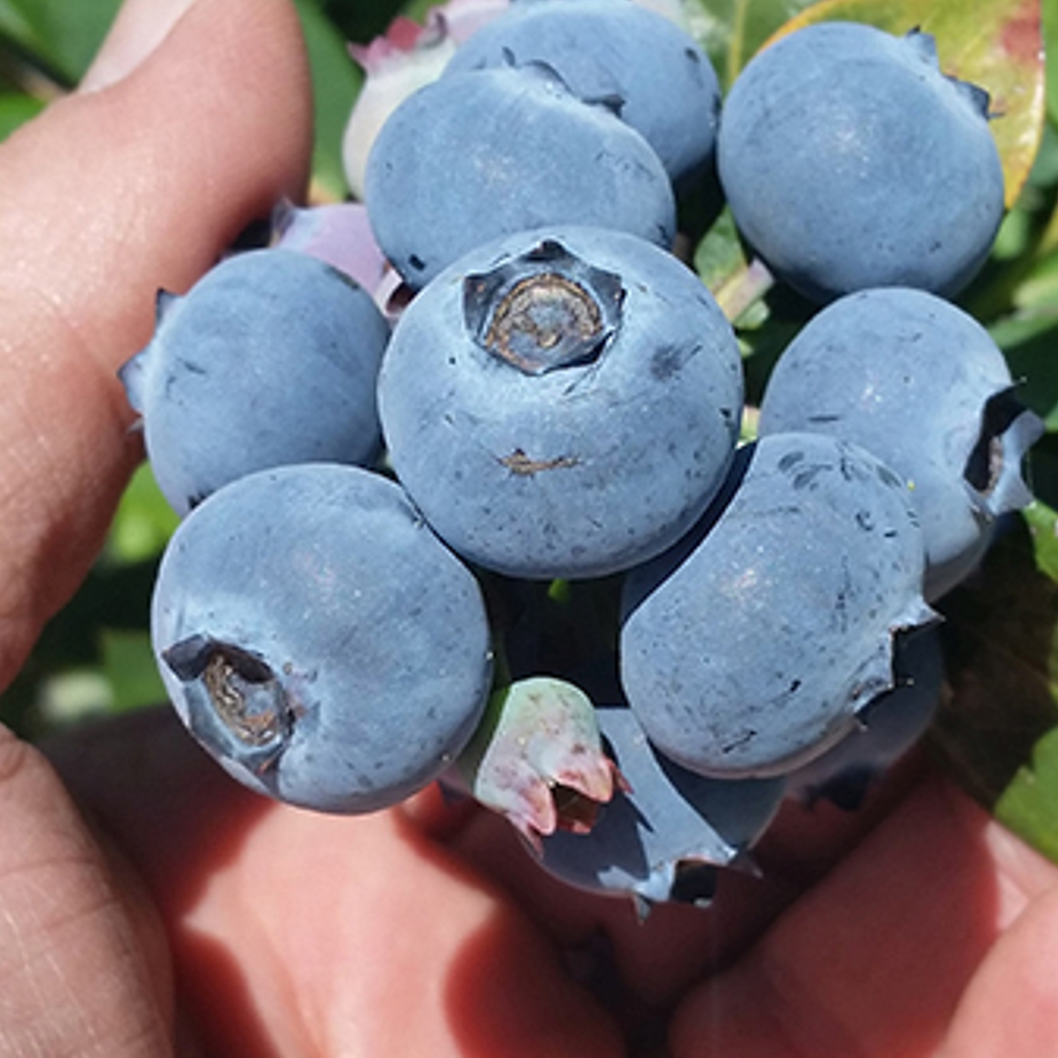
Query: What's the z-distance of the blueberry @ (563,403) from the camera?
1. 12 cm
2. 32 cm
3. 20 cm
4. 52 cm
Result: 1
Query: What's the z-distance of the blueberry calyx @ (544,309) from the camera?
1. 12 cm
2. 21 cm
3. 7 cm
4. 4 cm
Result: 1
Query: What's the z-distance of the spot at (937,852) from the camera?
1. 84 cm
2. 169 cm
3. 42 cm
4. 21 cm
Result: 4
